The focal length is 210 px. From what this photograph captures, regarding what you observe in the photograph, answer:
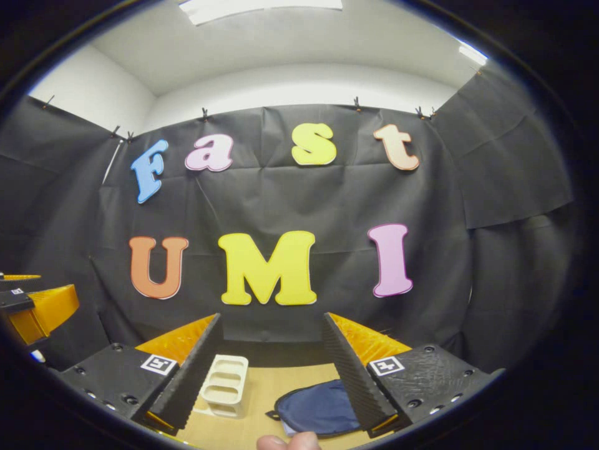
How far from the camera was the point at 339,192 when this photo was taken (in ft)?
2.604

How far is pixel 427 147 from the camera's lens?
2.719ft

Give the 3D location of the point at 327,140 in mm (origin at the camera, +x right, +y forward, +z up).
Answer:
(140, 877, 441)

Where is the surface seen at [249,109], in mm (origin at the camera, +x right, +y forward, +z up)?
(-253, 983, 760)

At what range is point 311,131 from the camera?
897 mm

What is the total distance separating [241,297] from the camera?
673mm

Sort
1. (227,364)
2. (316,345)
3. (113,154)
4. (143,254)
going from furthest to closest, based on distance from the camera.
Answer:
(113,154) > (143,254) > (316,345) > (227,364)

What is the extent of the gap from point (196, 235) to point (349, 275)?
0.617 m

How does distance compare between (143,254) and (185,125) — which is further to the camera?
(185,125)

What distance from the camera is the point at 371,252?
71.4 centimetres

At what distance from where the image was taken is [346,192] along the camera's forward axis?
31.19 inches

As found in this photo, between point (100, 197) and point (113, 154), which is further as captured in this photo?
point (113, 154)

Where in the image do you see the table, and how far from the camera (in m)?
(261, 394), 0.466 m

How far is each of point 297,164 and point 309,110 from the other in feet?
1.432

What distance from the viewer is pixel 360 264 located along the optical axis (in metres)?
0.701

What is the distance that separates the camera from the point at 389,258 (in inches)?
27.68

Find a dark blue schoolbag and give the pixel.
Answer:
(317,410)

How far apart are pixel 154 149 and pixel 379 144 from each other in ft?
4.061

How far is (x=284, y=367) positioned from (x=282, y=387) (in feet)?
0.322
